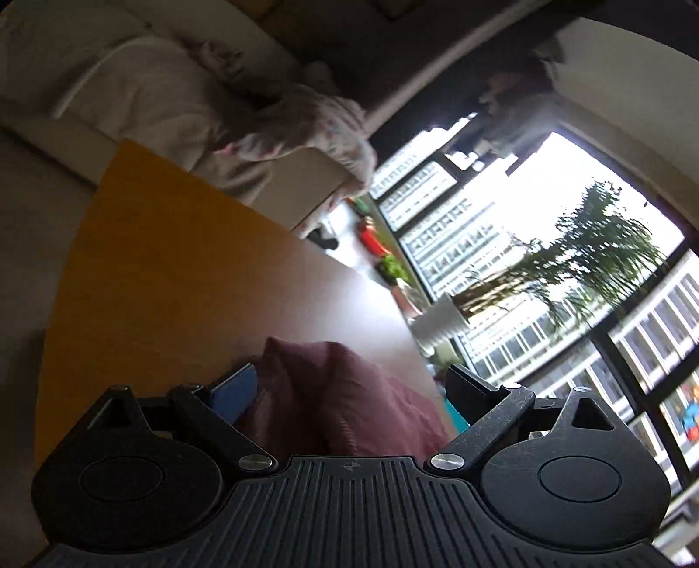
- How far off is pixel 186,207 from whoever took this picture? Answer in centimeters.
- It's 32.4cm away.
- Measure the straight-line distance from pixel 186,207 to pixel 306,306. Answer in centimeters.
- It comes to 18.7cm.
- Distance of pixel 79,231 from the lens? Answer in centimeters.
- I'd say 18.6cm.
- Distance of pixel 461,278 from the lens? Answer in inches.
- Pixel 461,278 sits about 108.7in away.
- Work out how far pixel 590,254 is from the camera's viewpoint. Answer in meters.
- Its depth is about 1.788m.
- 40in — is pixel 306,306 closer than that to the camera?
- yes
